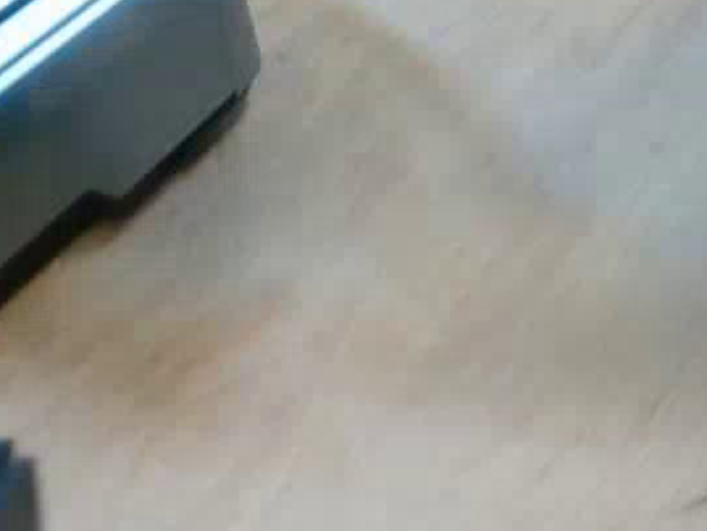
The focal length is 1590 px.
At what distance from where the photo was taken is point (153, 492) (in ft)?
1.17

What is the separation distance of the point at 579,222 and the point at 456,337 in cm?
6.1

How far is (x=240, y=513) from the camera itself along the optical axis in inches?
13.98

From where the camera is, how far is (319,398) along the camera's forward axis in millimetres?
383

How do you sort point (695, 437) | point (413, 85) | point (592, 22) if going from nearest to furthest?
point (695, 437) → point (413, 85) → point (592, 22)

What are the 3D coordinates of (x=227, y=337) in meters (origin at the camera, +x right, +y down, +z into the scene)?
(-0.031, 0.018, 0.395)

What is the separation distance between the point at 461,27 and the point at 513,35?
0.02m

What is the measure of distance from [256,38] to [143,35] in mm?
52

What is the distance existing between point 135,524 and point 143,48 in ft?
0.40

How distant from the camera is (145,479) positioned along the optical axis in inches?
14.17

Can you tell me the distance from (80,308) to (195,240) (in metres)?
0.04

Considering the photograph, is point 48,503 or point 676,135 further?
point 676,135

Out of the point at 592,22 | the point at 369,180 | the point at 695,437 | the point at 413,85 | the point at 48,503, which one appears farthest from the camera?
the point at 592,22

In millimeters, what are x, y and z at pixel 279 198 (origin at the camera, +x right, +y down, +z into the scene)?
(-20, -18, 436)

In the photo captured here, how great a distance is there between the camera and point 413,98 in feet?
1.56

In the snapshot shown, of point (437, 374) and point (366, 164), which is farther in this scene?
point (366, 164)

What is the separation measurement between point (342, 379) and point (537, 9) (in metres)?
0.18

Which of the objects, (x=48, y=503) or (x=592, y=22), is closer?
(x=48, y=503)

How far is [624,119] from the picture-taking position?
47.6 cm

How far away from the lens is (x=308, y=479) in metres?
0.36

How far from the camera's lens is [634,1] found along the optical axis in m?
0.53

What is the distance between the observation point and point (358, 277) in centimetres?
41.5

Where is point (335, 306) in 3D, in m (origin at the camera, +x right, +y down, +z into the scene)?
(-0.005, 0.010, 0.407)
